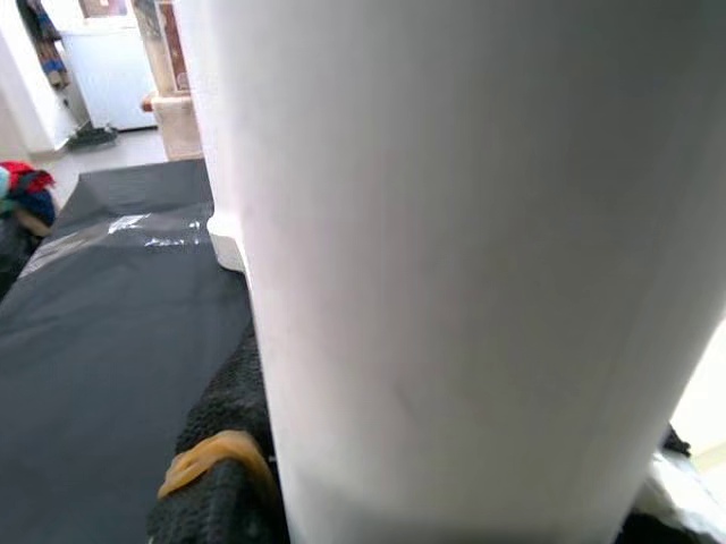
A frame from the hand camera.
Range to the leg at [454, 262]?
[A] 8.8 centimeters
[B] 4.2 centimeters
B
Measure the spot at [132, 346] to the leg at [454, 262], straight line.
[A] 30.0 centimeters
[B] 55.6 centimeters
A
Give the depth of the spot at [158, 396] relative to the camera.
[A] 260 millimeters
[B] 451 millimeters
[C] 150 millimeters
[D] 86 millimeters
A
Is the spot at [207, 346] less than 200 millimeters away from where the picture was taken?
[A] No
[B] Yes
A
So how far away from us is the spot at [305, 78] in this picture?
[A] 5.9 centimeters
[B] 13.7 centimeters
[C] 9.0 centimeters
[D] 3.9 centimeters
D
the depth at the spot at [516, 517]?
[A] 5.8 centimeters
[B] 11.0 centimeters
A
